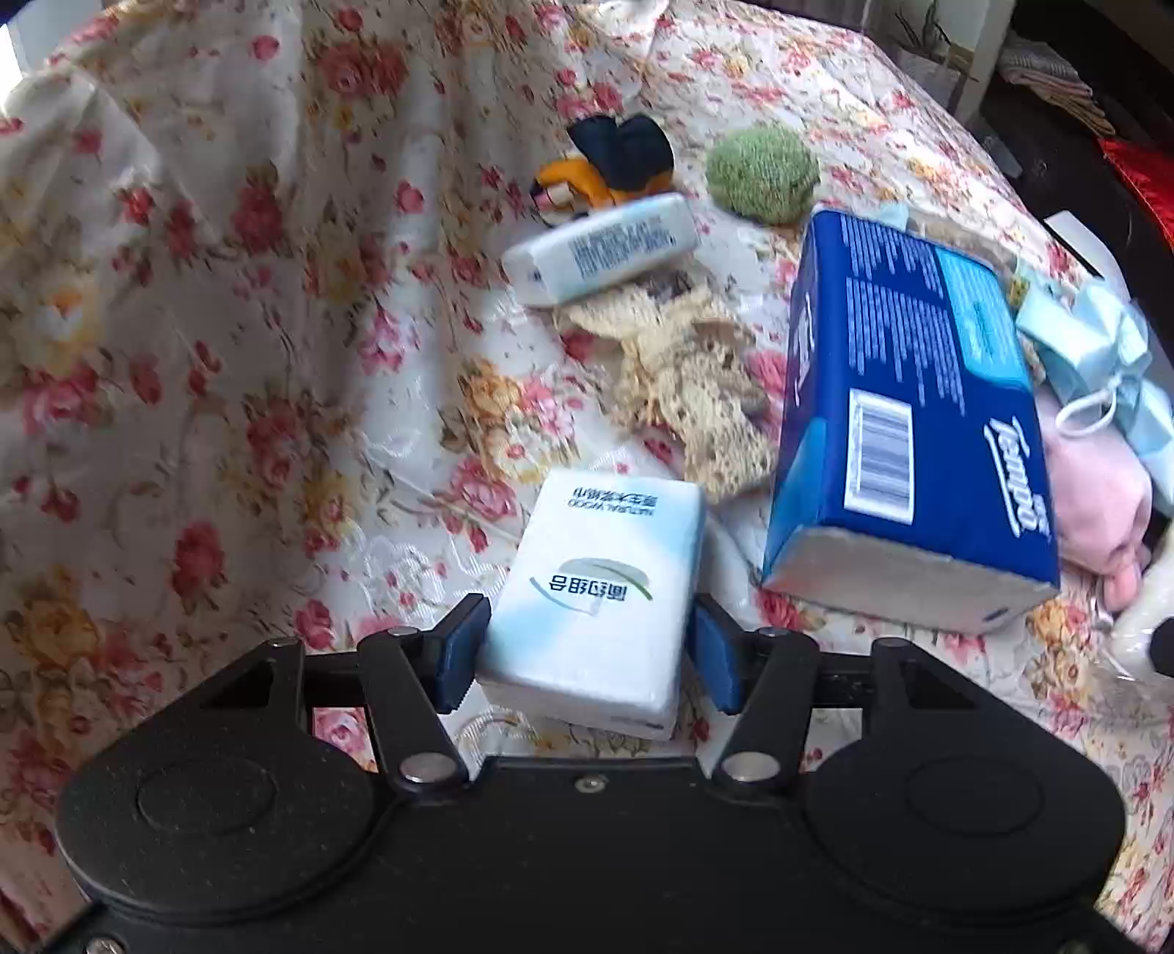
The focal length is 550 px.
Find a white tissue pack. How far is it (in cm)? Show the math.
Pixel: (585, 637)
Edge pixels: (504, 587), (687, 613)
Size in pixels = √((687 - 504)² + (613 - 587)²) = 185 px
True size ≈ 4.6 cm
Depth = focal length · true size / size in pixels = 550 · 4.6 / 185 = 13.7 cm
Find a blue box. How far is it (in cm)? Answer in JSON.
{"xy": [910, 508], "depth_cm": 12.5}
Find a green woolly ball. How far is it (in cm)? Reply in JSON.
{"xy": [760, 173], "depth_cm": 24.1}
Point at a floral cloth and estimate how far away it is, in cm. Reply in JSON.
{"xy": [283, 405], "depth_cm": 16.2}
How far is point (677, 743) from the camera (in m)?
0.149
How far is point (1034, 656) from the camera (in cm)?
15.4
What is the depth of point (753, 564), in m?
0.176
